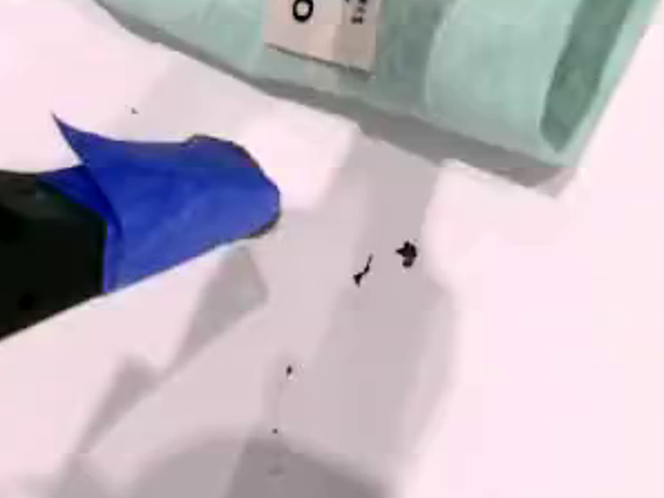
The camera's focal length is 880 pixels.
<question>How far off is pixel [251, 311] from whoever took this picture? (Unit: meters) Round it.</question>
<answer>roughly 0.11 meters</answer>
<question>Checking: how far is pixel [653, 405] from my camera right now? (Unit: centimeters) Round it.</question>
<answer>roughly 9 centimeters</answer>
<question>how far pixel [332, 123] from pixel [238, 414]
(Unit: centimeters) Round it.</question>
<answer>roughly 4 centimeters</answer>
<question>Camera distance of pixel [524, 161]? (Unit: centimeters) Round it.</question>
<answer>roughly 10 centimeters</answer>
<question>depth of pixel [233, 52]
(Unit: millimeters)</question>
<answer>roughly 112 millimeters</answer>
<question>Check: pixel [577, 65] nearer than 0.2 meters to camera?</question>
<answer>yes</answer>
